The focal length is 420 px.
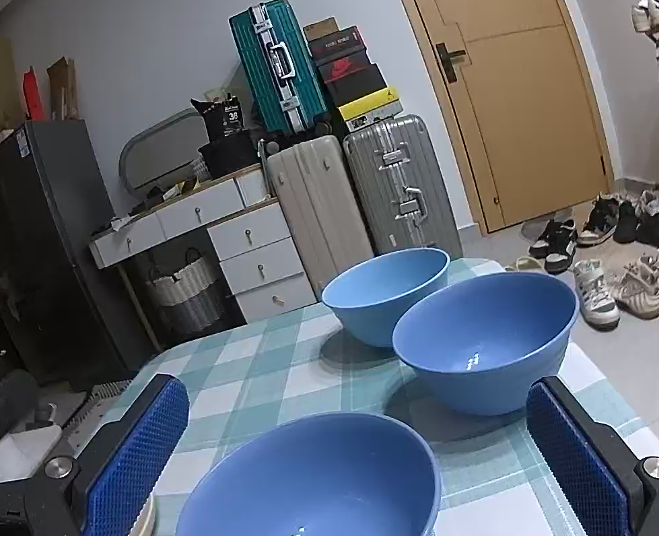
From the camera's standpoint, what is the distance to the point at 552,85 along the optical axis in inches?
72.67

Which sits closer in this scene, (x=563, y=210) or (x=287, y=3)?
(x=287, y=3)

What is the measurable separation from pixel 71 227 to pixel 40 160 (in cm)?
38.2

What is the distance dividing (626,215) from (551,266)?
47.8 cm

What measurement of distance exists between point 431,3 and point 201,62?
1240 millimetres

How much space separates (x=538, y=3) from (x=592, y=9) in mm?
312

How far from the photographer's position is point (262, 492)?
0.271m

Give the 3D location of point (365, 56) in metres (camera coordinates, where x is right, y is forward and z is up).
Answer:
(0.145, 1.611, 0.908)

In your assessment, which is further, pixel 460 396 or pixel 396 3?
pixel 396 3

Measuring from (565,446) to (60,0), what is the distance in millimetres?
3049

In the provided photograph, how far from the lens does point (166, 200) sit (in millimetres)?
1728

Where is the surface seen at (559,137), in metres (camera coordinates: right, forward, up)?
(1.247, 1.933, 0.718)

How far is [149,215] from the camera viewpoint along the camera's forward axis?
169.2 cm

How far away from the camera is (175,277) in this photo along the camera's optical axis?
5.736 feet

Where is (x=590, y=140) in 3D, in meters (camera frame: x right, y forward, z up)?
(1.463, 1.916, 0.725)

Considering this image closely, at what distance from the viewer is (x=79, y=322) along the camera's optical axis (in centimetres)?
184.9

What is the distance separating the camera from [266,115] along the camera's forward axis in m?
1.600

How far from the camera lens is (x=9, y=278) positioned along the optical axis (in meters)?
1.858

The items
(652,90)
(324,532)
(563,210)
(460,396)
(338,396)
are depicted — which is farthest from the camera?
(563,210)

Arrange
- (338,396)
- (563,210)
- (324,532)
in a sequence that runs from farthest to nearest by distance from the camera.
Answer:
1. (563,210)
2. (338,396)
3. (324,532)

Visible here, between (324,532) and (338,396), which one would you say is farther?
(338,396)

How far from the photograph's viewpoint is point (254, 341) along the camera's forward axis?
0.691 metres

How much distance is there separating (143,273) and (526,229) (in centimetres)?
202.4
